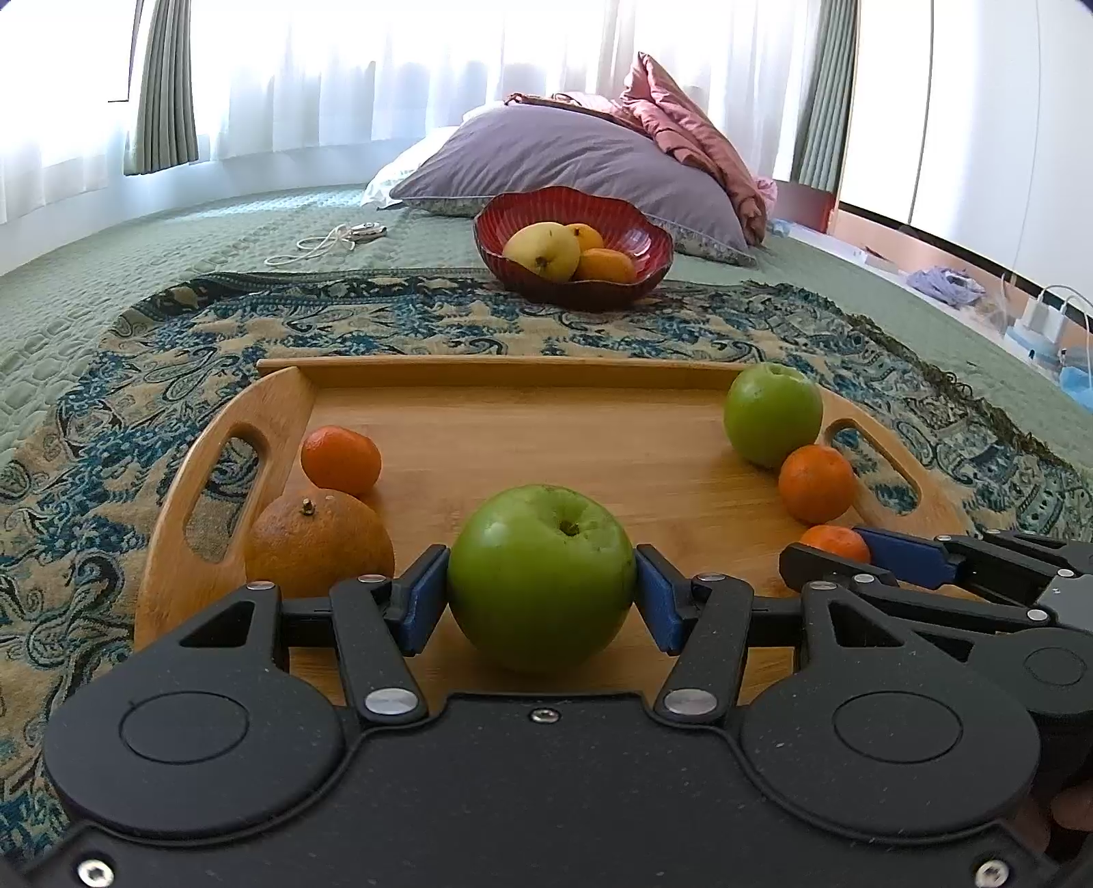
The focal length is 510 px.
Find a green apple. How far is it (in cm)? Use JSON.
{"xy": [540, 568], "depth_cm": 12.0}
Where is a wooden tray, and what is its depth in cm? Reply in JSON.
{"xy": [632, 433], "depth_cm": 28.5}
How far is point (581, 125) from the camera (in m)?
0.885
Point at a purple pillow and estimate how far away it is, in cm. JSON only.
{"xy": [514, 146], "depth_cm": 85.3}
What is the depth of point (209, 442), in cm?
18.8
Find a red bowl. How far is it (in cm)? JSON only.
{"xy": [624, 226], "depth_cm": 56.6}
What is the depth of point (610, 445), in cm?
27.2
